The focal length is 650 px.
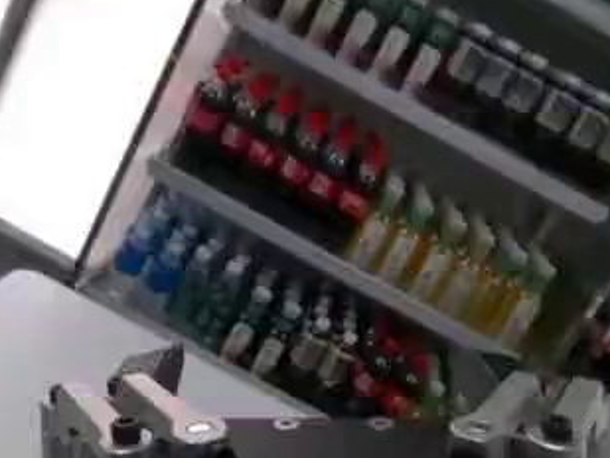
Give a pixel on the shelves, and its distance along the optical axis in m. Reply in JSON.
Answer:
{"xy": [439, 125], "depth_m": 1.310}

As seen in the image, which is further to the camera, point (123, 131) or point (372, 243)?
point (123, 131)

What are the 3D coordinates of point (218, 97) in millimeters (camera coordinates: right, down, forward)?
(-182, -274, 1341)

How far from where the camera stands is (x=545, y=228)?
5.502 feet

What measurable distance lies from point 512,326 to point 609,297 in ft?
0.698

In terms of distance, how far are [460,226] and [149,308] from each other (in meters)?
0.689

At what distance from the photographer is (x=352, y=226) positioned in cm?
139.9

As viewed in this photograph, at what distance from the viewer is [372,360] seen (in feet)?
4.645

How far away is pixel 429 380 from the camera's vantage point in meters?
1.447

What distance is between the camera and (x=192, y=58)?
1301mm

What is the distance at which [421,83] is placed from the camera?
1.323 metres

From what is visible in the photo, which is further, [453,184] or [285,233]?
[453,184]

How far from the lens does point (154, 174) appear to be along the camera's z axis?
1.353m

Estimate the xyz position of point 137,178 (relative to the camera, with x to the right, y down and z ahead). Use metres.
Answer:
(-0.366, -0.110, 1.404)

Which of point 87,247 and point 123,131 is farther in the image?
point 123,131

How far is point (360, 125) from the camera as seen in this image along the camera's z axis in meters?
1.613

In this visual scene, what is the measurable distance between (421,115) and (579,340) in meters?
0.535

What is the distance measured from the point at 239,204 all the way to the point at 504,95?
58.5 centimetres
